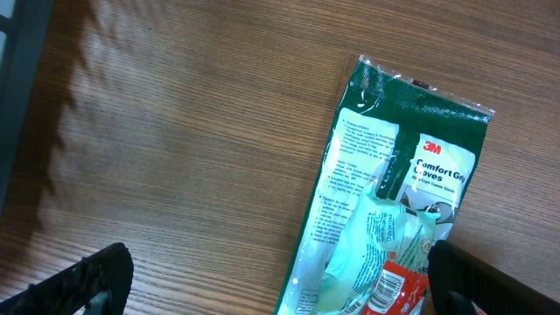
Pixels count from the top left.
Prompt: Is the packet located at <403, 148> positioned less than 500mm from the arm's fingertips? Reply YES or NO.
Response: YES

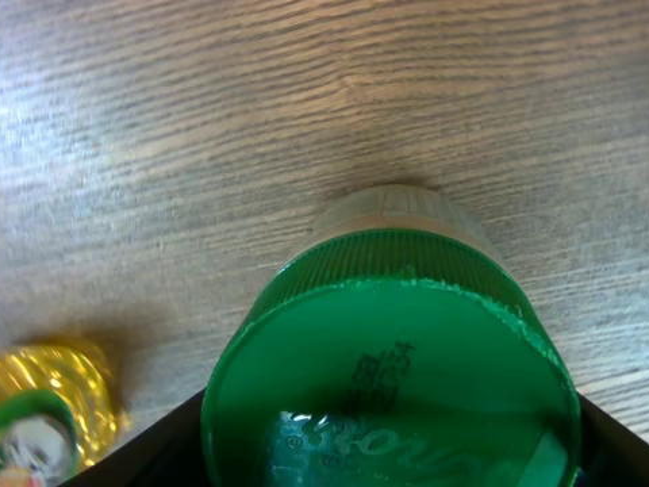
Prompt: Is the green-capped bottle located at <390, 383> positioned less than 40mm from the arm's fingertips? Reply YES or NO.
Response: YES

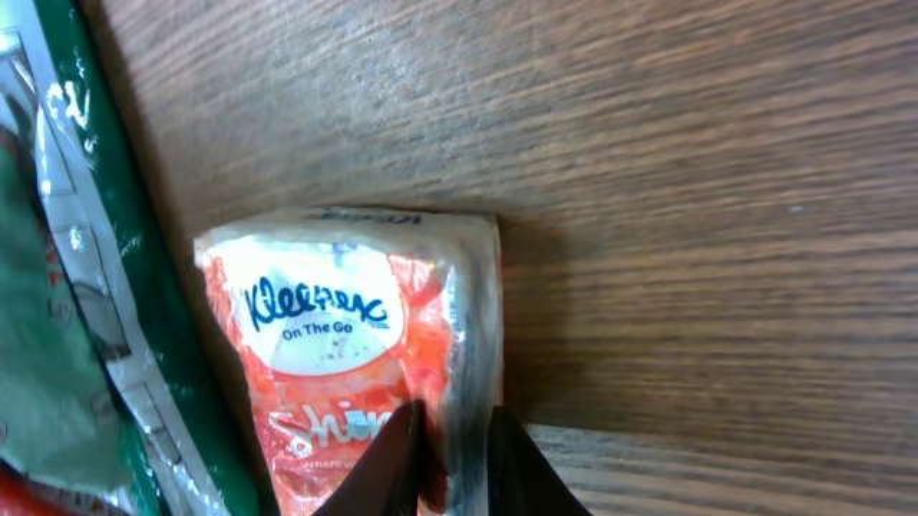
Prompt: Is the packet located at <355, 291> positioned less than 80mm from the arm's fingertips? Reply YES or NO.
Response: YES

